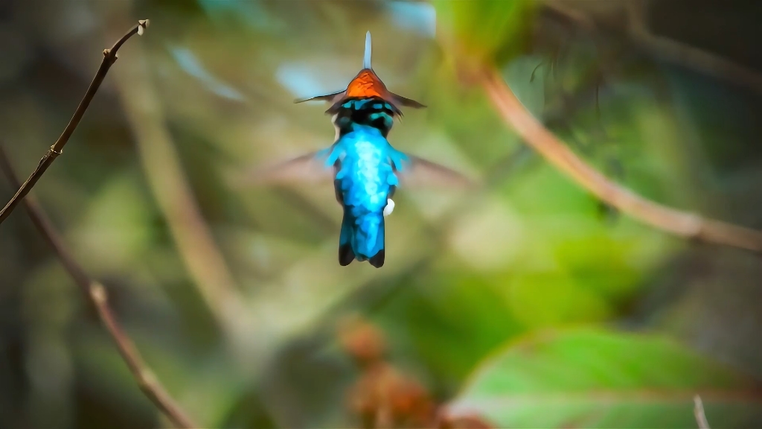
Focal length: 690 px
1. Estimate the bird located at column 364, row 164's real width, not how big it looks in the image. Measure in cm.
5 cm.
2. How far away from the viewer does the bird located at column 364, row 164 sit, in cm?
15 cm.
